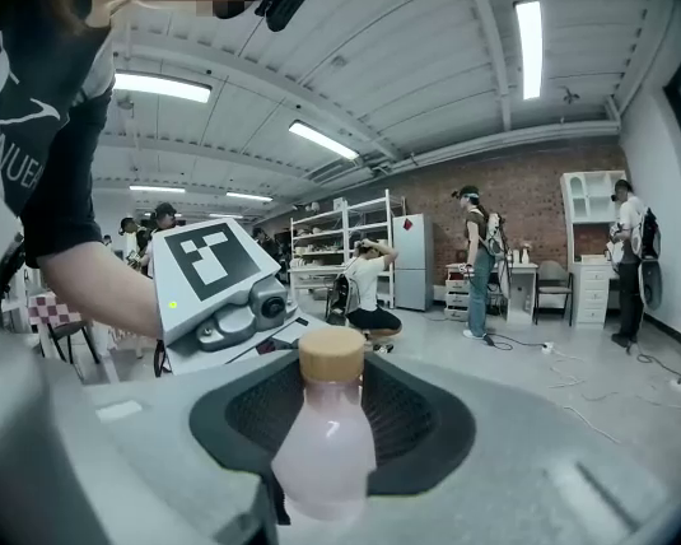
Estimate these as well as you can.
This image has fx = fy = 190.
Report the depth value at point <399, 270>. Approx. 299.4 cm
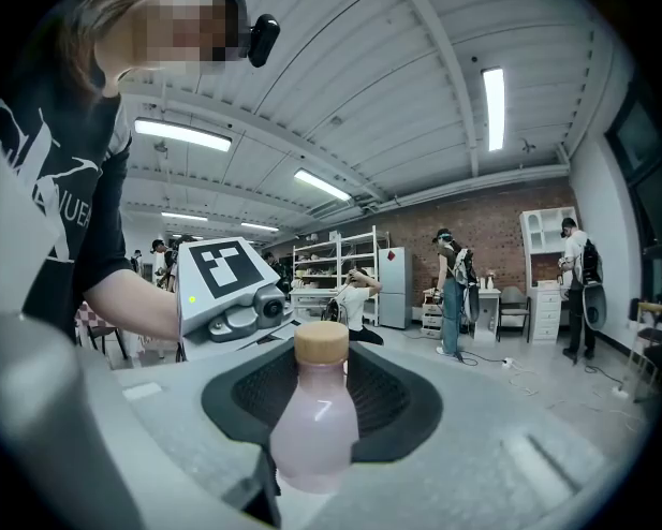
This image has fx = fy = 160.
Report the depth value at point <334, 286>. Approx. 432.4 cm
